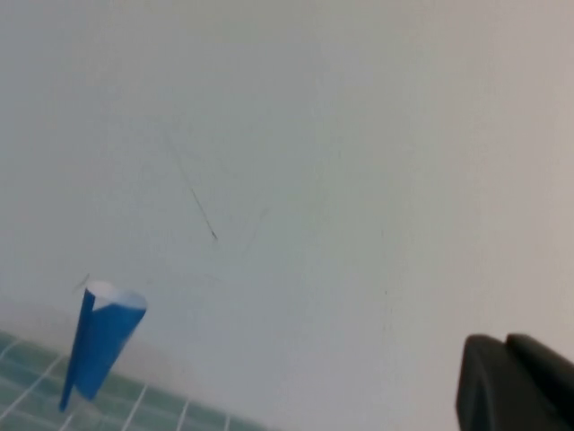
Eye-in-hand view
<question>What's the depth of point (161, 313) in this frame?</question>
<answer>~50 centimeters</answer>
<question>Compute the depth of point (201, 372) in camera coordinates.</question>
<answer>~51 centimeters</answer>
<question>Is distance camera to point (415, 162) smaller than 30 centimeters? True or false?</question>
<answer>false</answer>
<question>I need to know if point (115, 15) is closer than 65 centimeters to the camera. True or false?</question>
<answer>true</answer>
<question>Judging from the image, how far is point (161, 313) from point (115, 15)?</question>
<answer>~26 centimeters</answer>
